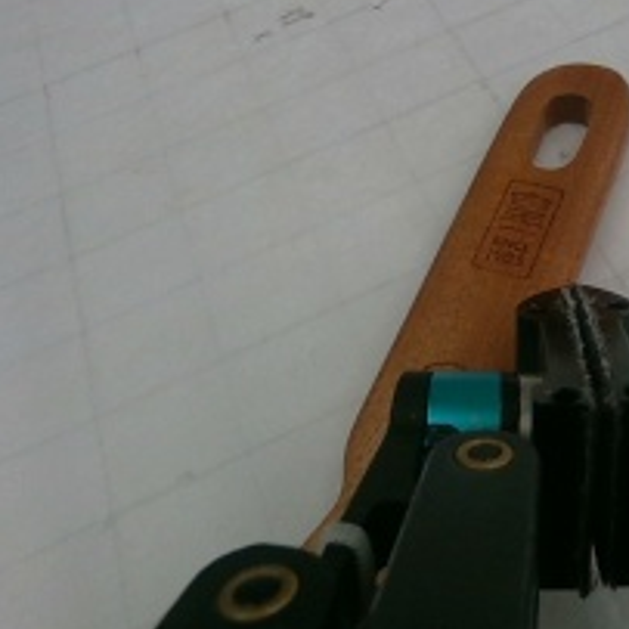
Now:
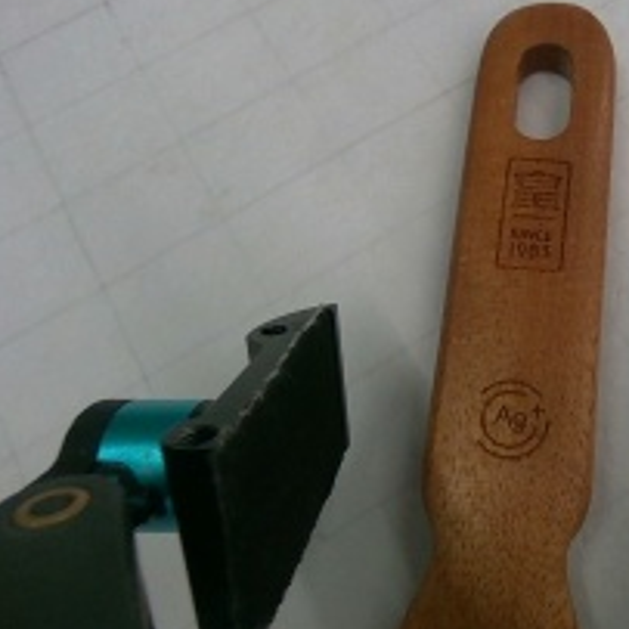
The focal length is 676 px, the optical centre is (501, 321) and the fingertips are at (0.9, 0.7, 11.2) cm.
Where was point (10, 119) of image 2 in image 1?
[41, 130]
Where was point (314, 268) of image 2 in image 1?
[241, 252]
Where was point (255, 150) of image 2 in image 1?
[220, 159]
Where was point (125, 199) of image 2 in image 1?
[108, 192]
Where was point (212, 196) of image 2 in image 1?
[176, 193]
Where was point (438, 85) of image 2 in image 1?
[380, 116]
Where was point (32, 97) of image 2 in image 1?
[62, 115]
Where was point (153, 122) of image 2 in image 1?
[146, 136]
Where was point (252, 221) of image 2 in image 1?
[202, 213]
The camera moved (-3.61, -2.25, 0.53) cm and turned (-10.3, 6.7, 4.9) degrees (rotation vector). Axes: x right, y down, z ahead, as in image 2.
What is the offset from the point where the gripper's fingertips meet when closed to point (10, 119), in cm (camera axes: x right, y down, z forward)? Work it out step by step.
Same point in image 1: (41, 130)
Lens distortion: small
Without the rotation = (41, 130) rotated by (10.3, -6.7, -4.9) degrees = (-148, 15)
Disparity in x = -148 - 10 = -158 px
Pixels from centre = -148 - 501 = -649 px
Depth = (focal length * move right - pixels from centre * move ahead) / disparity = (676 * (-3.61) - (-649) * 0.53) / (-158) = (-2440.36 - (-343.97)) / (-158) = -2096.39 / (-158) = 13.3 cm
Right of the camera = (x - centre x) * depth / focal length = (10 - 501) * 13.3 / 676 = -9.7 cm
Down from the camera = (y - centre y) * depth / focal length = (119 - 321) * 13.3 / 676 = -4.0 cm
From the fingertips = (right, down, depth) - fingertips = (-9.7, -4.0, 13.3) - (0.9, 0.7, 11.2) = (-10.6, -4.7, 2.1) cm
Between the fingers? no
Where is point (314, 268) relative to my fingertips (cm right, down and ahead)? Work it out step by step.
Same point in image 1: (241, 252)
Lens distortion: small
Without the rotation = (241, 252) rotated by (10.3, -6.7, -4.9) degrees = (124, 147)
Disparity in x = 124 - 314 = -190 px
Pixels from centre = 124 - 501 = -377 px
Depth = (focal length * move right - pixels from centre * move ahead) / disparity = (676 * (-3.61) - (-377) * 0.53) / (-190) = (-2440.36 - (-199.81)) / (-190) = -2240.55 / (-190) = 11.8 cm
Right of the camera = (x - centre x) * depth / focal length = (314 - 501) * 11.8 / 676 = -3.3 cm
Down from the camera = (y - centre y) * depth / focal length = (268 - 321) * 11.8 / 676 = -0.9 cm
From the fingertips = (right, down, depth) - fingertips = (-3.3, -0.9, 11.8) - (0.9, 0.7, 11.2) = (-4.2, -1.6, 0.6) cm
Between the fingers? maybe
